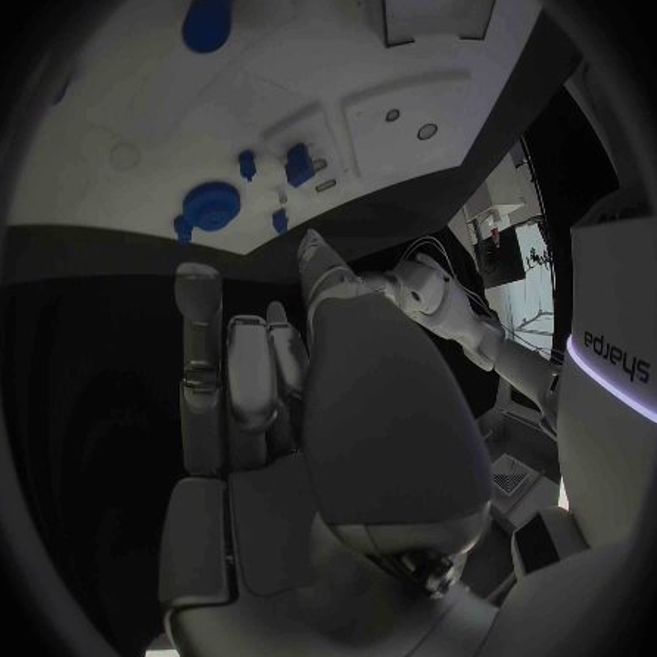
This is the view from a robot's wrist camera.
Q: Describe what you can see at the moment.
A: A dim fisheye view shows a robotic hand and arm in front of a pale work surface with several blue parts on it, with part of a white robot body at the right.
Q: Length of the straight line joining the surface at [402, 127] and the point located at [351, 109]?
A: 58 millimetres
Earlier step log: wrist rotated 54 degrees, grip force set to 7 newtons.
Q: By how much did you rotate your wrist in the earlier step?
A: 54 degrees
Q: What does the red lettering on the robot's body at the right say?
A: The lettering is black; it says "sharpa".
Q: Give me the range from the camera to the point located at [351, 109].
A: 117 millimetres
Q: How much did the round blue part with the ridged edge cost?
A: I can't tell its price from the picture.
